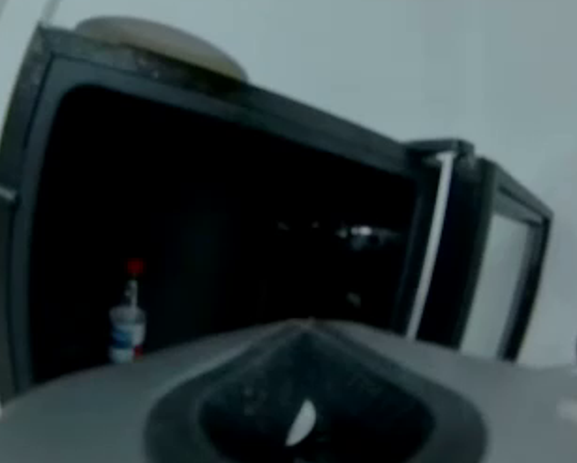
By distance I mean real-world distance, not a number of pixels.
The direct distance between the point at [164, 21] and the point at [160, 343] works out to 0.60 m.
The range from the camera to the point at [346, 123] is 0.22 m.
In this image, the depth of the point at [341, 2] is roughly 0.55 m.
